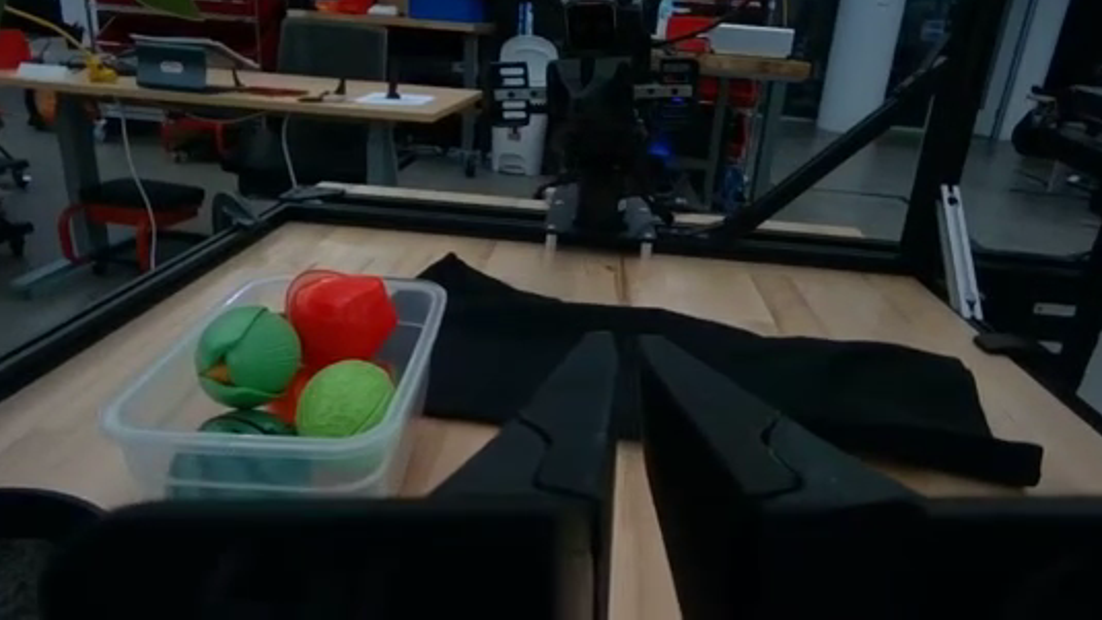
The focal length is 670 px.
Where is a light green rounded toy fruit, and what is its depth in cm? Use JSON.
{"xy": [347, 394], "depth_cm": 31.5}
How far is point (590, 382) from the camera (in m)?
0.085
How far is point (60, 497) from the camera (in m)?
0.318
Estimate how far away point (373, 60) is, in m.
2.948
